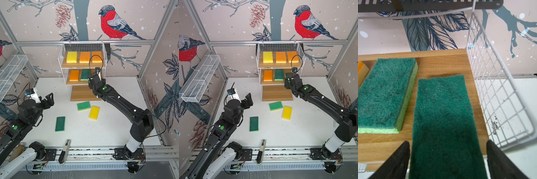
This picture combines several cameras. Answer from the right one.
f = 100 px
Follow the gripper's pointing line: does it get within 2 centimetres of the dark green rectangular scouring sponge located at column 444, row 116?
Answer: yes
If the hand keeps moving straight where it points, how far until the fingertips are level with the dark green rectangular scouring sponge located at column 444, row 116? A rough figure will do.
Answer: approximately 3 centimetres
